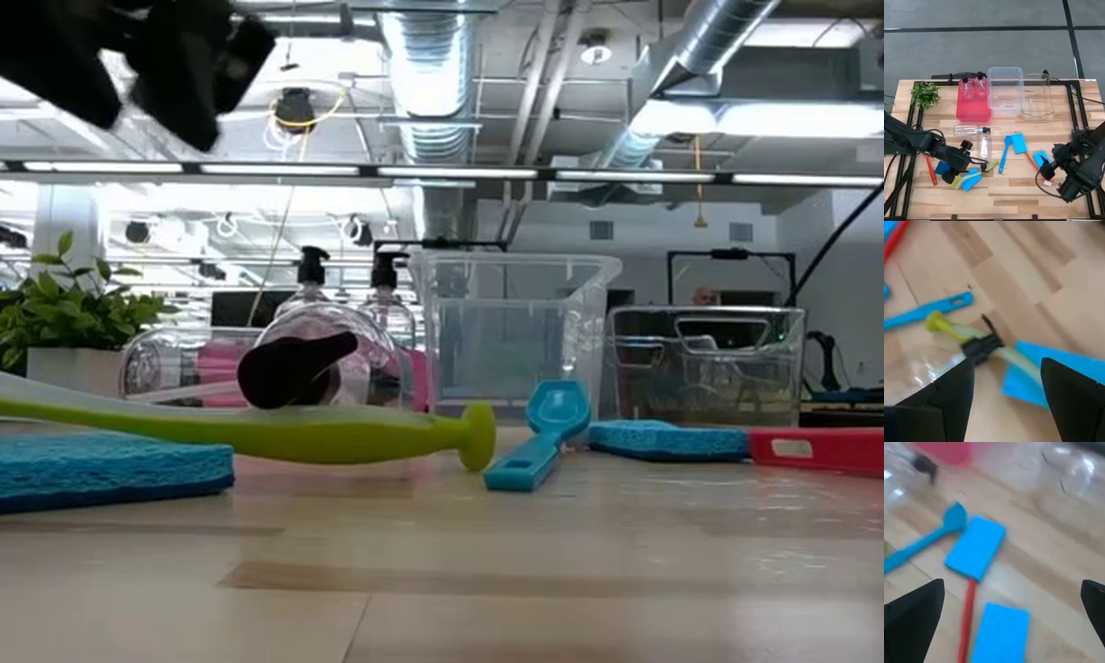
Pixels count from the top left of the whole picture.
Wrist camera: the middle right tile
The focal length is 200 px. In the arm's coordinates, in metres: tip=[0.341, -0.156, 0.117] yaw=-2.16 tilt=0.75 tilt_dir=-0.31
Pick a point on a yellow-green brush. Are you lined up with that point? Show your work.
Yellow-green brush: pixel (959, 332)
Spot straight below the gripper: (1026, 387)
Error right in the picture ≈ -0.080 m
Error up in the picture ≈ 0.069 m
Picture right, in the arm's axes = (cos(yaw), sin(yaw)) = (cos(-2.16), sin(-2.16)) = (-0.556, -0.831)
Picture up, in the arm's axes = (-sin(yaw), cos(yaw)) = (0.831, -0.556)
Move = error right · picture right + error up · picture up = -0.080 · (-0.556, -0.831) + 0.069 · (0.831, -0.556) = (0.102, 0.028) m
Target = tip + move = (0.341, -0.156) + (0.102, 0.028) = (0.443, -0.128) m
Distance to move = √(0.102² + 0.028²) = 0.106 m
Lined up (within 0.02 m)? 0.106 ≥ 0.02, so no
